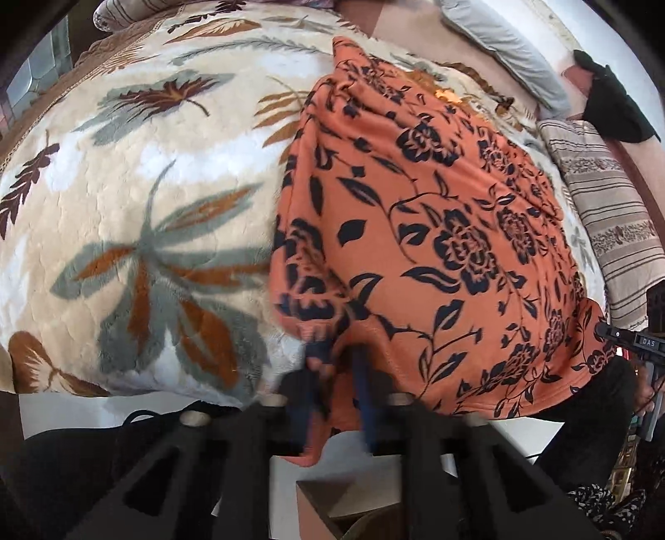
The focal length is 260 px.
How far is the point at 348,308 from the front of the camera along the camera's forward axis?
0.392 ft

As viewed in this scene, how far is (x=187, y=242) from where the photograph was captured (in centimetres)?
12.0

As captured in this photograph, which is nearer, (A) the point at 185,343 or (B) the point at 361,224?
(A) the point at 185,343

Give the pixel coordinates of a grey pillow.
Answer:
[507,50]

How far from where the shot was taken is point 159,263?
112 mm

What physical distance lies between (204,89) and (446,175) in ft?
0.79

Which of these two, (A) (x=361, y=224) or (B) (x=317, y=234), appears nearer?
(B) (x=317, y=234)

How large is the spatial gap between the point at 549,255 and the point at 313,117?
31.7 cm

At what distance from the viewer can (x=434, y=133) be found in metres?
0.21

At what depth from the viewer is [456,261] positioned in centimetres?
17.3

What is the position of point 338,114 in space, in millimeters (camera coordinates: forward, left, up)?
(173, -5, 139)

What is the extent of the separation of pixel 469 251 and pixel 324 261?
12.3 centimetres

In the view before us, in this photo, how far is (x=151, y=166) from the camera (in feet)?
0.41

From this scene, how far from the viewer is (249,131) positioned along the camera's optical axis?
157 millimetres

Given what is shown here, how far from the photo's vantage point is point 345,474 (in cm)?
46.2

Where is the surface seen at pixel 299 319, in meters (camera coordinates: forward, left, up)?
(0.106, 0.013, -0.014)

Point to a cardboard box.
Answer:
(332, 511)

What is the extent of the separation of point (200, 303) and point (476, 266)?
194 mm

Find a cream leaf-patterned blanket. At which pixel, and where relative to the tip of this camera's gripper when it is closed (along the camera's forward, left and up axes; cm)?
(137, 199), offset (-1.5, 11.8, 8.7)

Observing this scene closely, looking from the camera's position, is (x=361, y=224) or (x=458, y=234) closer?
(x=361, y=224)
